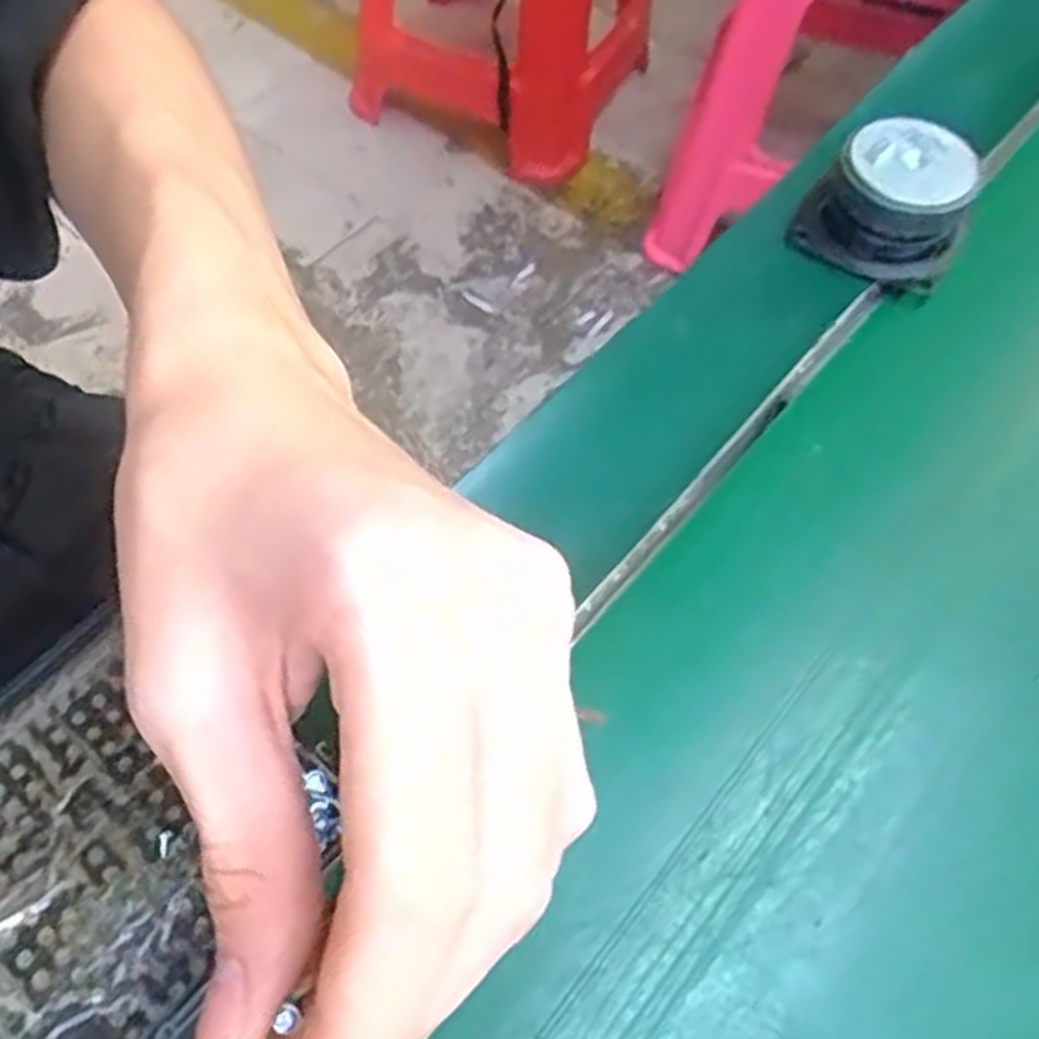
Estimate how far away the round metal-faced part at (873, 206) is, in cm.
32.9
